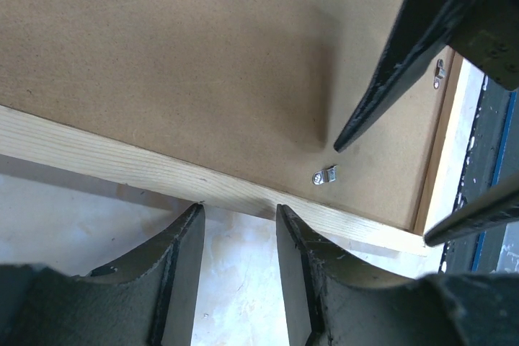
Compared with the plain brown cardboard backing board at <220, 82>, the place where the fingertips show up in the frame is lower.
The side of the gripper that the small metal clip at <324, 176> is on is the right.
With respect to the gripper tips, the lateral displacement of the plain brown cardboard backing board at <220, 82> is 9 millimetres to the left.
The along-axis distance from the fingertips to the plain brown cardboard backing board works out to 45 millimetres.
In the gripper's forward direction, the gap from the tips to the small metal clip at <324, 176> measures 38 millimetres.
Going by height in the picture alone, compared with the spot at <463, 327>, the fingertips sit higher.
